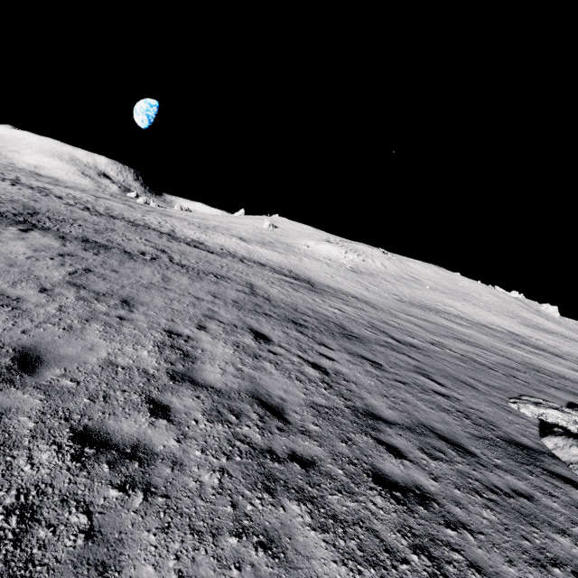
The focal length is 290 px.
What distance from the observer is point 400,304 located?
32719 mm

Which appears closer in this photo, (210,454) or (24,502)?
(24,502)

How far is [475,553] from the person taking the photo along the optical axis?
3535mm

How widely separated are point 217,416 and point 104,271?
365 inches

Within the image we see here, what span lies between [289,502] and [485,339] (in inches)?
1172

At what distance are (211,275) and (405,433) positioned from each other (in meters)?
13.7

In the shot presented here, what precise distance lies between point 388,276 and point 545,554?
157 ft

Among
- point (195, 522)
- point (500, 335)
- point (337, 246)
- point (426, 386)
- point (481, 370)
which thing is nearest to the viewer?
point (195, 522)

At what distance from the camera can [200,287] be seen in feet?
43.9

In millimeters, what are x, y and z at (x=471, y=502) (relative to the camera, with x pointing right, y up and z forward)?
(2818, -3291, 4453)

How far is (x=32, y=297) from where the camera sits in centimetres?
716

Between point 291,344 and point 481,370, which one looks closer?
point 291,344

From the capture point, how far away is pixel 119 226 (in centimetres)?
2667

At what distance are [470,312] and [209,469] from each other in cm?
4519

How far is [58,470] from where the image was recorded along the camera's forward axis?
3062 millimetres

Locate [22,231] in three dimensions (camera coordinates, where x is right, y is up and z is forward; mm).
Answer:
(-12452, 2676, 13484)

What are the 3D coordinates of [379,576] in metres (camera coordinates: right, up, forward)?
(0.92, -2.91, 2.92)

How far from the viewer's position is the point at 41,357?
498 centimetres

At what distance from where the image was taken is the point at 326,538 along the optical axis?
3.17 m

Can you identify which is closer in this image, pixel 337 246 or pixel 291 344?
pixel 291 344

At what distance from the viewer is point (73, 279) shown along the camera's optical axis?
9.31 m

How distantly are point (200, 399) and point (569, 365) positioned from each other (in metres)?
35.2

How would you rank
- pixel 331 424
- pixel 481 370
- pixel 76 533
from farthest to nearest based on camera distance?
1. pixel 481 370
2. pixel 331 424
3. pixel 76 533
